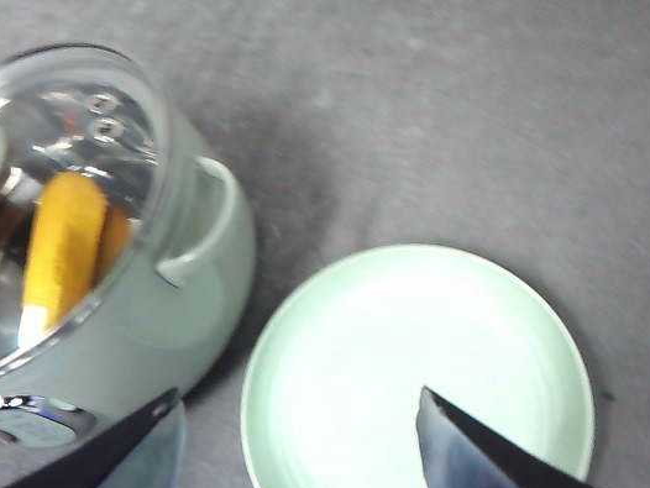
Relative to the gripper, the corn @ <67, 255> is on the left.
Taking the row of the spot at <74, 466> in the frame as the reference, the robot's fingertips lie above it.
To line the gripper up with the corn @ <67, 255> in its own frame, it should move 15.9 centimeters left and 4.0 centimeters down.
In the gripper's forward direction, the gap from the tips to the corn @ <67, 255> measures 25.0 centimeters.
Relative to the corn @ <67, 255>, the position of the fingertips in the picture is lower.
